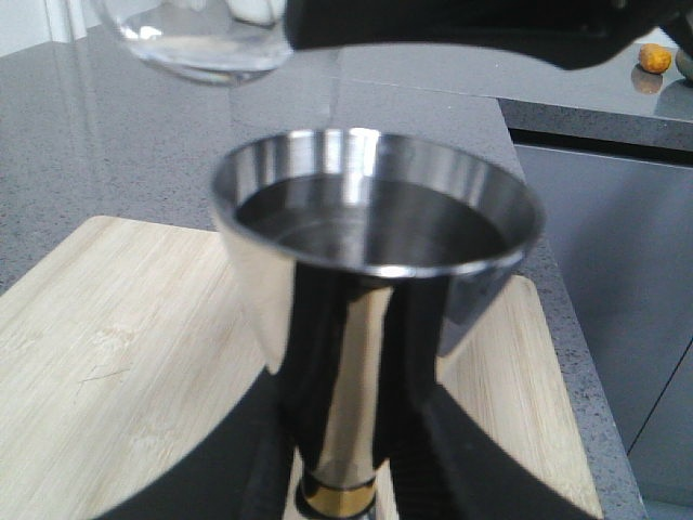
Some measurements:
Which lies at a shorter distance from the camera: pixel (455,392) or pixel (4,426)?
pixel (4,426)

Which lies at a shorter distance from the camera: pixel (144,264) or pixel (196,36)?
pixel (196,36)

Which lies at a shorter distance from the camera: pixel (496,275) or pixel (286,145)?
pixel (496,275)

